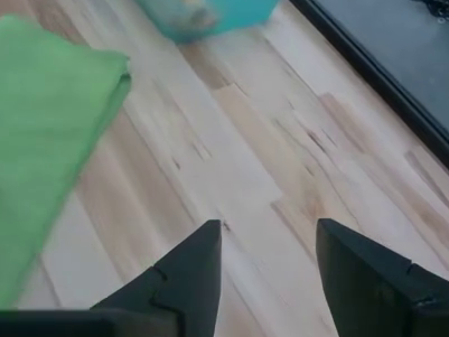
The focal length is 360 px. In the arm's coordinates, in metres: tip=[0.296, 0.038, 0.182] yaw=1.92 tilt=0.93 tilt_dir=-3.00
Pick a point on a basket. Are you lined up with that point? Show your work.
Basket: pixel (244, 7)
Where the gripper would land if lowered vertically: (173, 327)
Gap right in the image ≈ 0.056 m
Gap up in the image ≈ 0.388 m
Image right, in the arm's axes = (cos(yaw), sin(yaw)) = (cos(1.92), sin(1.92)) = (-0.342, 0.940)
Image up, in the arm's axes = (-sin(yaw), cos(yaw)) = (-0.940, -0.342)
Move = gap right × image right + gap up × image up = 0.056 × (-0.342, 0.940) + 0.388 × (-0.940, -0.342) = (-0.384, -0.080) m
New position = tip + move = (0.296, 0.038) + (-0.384, -0.080) = (-0.088, -0.042) m
Distance to move = √((-0.384)² + (-0.080)²) = 0.392 m
Lined up (within 0.02 m)? 0.392 ≥ 0.02, so no
